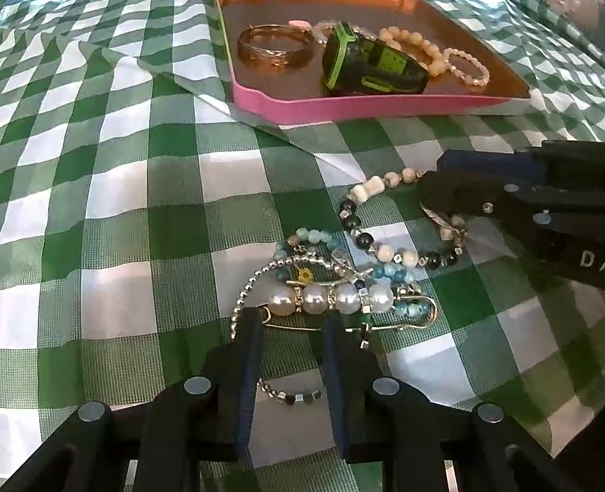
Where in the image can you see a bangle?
(276,44)

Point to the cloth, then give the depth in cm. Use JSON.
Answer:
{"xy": [3, 184], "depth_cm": 14.9}

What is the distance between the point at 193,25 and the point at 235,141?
0.161 m

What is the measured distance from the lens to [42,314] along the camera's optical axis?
0.117 metres

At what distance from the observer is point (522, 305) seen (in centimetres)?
14.6

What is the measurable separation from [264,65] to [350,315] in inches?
7.45

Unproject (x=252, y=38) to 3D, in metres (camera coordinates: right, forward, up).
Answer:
(-0.040, 0.250, 0.170)

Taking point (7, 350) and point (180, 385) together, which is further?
point (7, 350)

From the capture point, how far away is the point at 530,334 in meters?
0.138

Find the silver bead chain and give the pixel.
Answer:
[250, 282]

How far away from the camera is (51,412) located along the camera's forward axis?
97 mm

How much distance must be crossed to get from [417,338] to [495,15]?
1.824 ft

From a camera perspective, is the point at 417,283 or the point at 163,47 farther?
the point at 163,47

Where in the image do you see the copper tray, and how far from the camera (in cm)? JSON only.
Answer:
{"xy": [287, 110], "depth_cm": 18.4}

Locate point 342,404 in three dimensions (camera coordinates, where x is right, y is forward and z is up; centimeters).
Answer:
(1.0, 7.7, -3.8)

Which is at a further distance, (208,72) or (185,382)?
(208,72)

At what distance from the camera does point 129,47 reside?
23.0 cm

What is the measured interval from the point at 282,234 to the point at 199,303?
0.047m

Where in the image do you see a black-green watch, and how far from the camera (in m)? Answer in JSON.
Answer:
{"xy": [367, 67], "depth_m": 0.190}

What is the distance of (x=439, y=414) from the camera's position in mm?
72

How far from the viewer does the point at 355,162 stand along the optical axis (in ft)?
0.595

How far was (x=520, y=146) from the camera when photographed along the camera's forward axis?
0.211m
